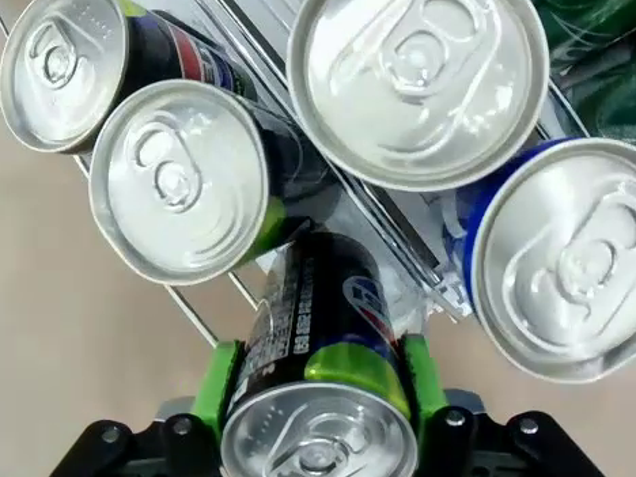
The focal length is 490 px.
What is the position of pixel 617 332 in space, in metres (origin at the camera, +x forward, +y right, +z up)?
(0.092, 0.066, -0.022)

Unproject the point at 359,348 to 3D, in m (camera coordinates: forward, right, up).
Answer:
(0.121, 0.010, -0.028)

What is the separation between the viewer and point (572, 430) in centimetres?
23.8

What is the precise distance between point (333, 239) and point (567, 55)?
11.5 cm

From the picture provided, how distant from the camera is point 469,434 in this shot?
9.9 cm

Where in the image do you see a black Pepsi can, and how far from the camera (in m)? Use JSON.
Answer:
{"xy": [318, 320], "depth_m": 0.131}

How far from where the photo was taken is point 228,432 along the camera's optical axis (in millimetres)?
108

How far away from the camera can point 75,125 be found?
12.0 centimetres

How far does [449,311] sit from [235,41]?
17.3 cm

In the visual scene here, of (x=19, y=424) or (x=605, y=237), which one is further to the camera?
(x=19, y=424)

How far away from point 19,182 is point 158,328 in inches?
5.26

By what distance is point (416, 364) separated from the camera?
13.2cm

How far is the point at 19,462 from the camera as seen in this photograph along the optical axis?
0.32m

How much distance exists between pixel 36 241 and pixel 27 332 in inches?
2.67

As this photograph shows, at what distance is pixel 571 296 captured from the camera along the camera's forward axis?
0.09m

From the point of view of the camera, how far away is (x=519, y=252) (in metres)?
0.09

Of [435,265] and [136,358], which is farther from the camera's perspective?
[136,358]

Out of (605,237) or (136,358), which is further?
(136,358)
